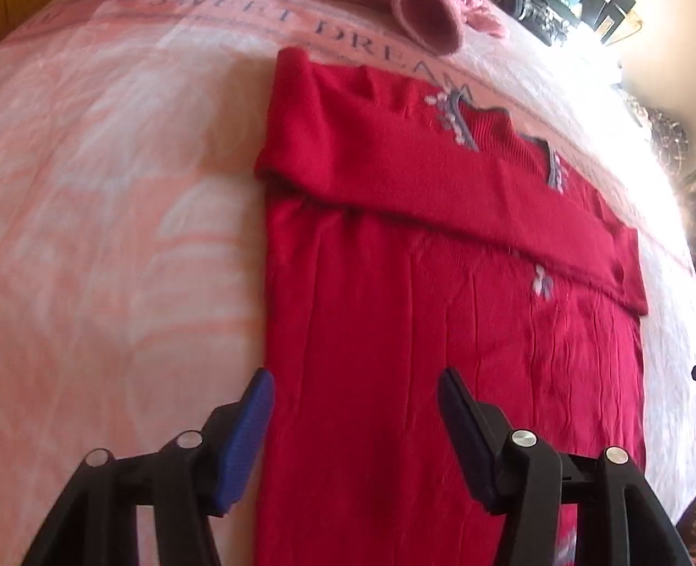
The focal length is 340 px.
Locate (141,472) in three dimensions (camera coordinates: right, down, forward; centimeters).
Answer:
(-5.1, 4.7, 6.2)

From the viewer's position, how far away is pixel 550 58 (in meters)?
0.721

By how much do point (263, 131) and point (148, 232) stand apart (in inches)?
4.22

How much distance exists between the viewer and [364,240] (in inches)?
7.81

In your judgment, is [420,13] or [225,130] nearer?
[225,130]

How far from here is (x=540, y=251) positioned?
0.245 metres

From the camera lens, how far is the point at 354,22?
0.331 metres

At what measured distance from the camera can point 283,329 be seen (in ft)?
0.531

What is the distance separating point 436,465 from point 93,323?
0.632 ft

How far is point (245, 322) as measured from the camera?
0.527 ft

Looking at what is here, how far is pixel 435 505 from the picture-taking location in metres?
0.151

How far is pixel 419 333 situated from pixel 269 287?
0.087m

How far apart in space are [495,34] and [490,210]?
23.89 inches

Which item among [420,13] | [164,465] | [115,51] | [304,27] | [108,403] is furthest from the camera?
[420,13]

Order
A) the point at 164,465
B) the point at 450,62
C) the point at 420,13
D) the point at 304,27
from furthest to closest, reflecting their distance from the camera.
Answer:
the point at 450,62
the point at 420,13
the point at 304,27
the point at 164,465

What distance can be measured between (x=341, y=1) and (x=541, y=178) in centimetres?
36.2

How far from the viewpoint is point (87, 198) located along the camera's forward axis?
0.148 meters

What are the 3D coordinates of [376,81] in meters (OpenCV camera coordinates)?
(0.026, -0.189, 0.276)

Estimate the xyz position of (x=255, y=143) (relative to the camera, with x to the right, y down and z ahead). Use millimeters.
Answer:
(-62, -93, 206)

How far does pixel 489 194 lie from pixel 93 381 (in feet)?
0.954

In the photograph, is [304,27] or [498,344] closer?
[498,344]

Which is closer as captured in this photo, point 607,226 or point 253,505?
point 253,505

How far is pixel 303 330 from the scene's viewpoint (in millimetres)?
165
